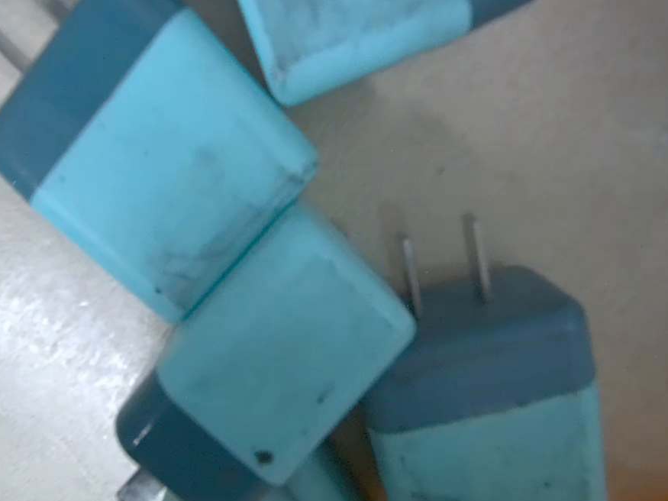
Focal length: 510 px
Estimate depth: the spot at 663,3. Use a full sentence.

The distance between the camera and the spot at 663,3 comes out to 11.1 cm.

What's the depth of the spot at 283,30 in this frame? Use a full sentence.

Relative to the camera, the spot at 283,30 sits at a depth of 7.9 cm.

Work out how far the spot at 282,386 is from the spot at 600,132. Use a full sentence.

The spot at 600,132 lies at a distance from the spot at 282,386 of about 8.4 cm.

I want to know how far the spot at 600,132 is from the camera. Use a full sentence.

The z-distance from the camera to the spot at 600,132 is 11.5 cm.

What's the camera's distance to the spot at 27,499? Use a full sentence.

The distance between the lens and the spot at 27,499 is 12.0 cm.

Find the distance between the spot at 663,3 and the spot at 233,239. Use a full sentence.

The distance from the spot at 663,3 to the spot at 233,239 is 9.5 cm.

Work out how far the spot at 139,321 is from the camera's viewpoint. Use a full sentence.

The distance between the lens and the spot at 139,321 is 11.4 cm.

